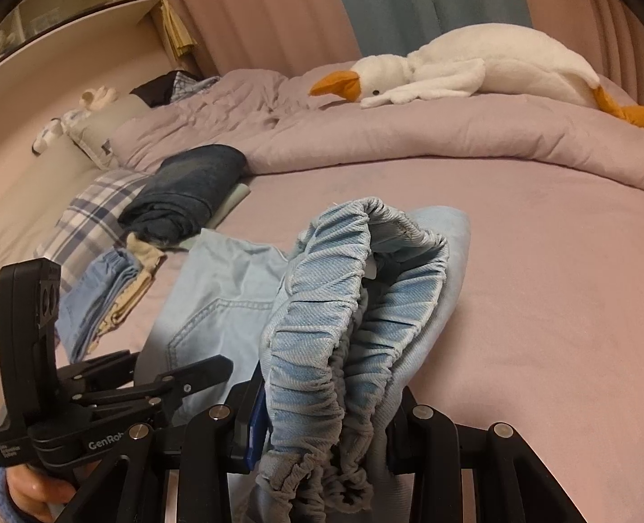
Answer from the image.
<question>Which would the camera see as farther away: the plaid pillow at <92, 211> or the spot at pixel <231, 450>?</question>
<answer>plaid pillow at <92, 211></answer>
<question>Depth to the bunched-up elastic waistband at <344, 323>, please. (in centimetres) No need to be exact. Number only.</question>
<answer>7</answer>
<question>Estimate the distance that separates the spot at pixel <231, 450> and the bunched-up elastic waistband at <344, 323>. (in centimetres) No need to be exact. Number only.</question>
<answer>5</answer>
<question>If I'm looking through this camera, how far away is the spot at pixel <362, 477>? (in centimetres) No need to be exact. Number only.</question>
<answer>7</answer>
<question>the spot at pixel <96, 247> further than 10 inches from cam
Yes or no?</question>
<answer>yes</answer>
